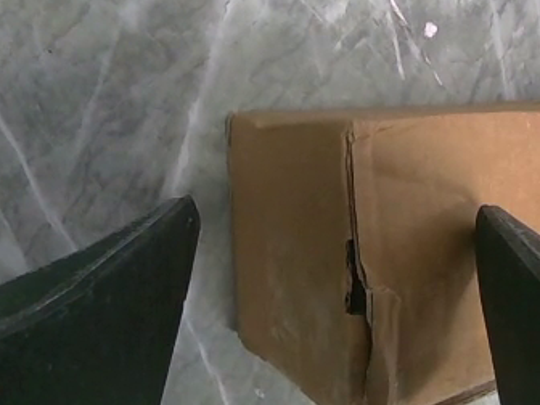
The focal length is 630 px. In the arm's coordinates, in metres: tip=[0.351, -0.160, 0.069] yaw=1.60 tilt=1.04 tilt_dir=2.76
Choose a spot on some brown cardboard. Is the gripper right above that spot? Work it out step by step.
Brown cardboard: pixel (351, 201)
Going straight down, the gripper lands at: (332, 216)
Error right in the picture ≈ -0.004 m
Error up in the picture ≈ 0.004 m
Picture right, in the arm's axes = (cos(yaw), sin(yaw)) = (cos(1.60), sin(1.60)) = (-0.029, 1.000)
Picture up, in the arm's axes = (-sin(yaw), cos(yaw)) = (-1.000, -0.029)
Move = error right × picture right + error up × picture up = -0.004 × (-0.029, 1.000) + 0.004 × (-1.000, -0.029) = (-0.004, -0.004) m
Target = tip + move = (0.351, -0.160) + (-0.004, -0.004) = (0.347, -0.164) m
Distance to move = √((-0.004)² + (-0.004)²) = 0.006 m
Lined up (within 0.02 m)? 0.006 < 0.02, so yes
